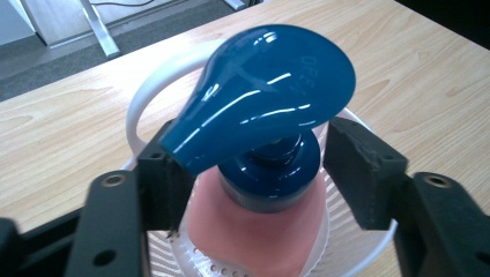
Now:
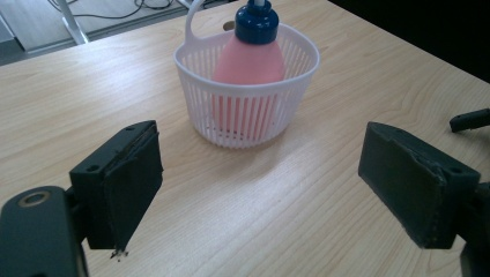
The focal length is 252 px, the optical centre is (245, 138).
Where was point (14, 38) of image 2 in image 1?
[35, 33]
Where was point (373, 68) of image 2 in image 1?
[465, 120]
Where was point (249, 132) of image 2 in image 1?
out of view
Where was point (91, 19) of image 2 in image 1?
[112, 7]
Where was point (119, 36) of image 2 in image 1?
[95, 70]
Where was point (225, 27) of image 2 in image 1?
hidden
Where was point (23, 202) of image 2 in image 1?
on the gripper
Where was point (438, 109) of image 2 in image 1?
out of view
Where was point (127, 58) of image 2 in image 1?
[99, 108]
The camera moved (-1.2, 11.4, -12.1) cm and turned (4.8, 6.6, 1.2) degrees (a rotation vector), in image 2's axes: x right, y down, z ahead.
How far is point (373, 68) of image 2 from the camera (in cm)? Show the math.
Match in image 1: (465, 120)
Lens distortion: small
Corrected for the turn = (465, 120) rotated by (-4.8, -6.6, -1.2) degrees = (418, 138)
Disparity in y = 138 - 68 = 70 px
Pixels from centre = 138 - 138 = 0 px
Depth = (focal length * move down - pixels from centre * move ahead) / disparity = (252 * 11.4 - 0 * (-12.1)) / 70 = (2872.8 - 0) / 70 = 2872.8 / 70 = 41.0 cm
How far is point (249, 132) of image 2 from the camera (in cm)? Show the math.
Match in image 1: out of view, so can't triangulate
Estimated depth: about 25.7 cm
